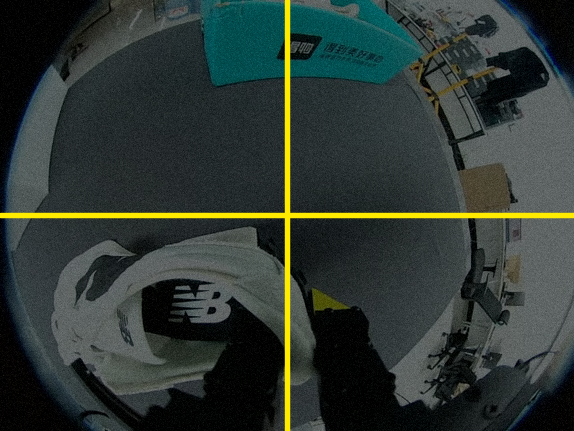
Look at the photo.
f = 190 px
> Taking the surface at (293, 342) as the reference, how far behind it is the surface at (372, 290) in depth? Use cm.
23.5 cm.
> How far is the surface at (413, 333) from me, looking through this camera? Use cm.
35.6 cm.
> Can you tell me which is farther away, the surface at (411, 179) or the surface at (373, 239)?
The surface at (411, 179).
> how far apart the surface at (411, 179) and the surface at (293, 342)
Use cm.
40.7 cm.
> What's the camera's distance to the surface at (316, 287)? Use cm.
26.4 cm.
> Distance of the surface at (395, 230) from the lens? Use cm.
32.8 cm.
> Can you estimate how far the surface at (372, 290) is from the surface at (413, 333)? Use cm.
23.6 cm.
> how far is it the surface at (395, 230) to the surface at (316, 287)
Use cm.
18.8 cm.
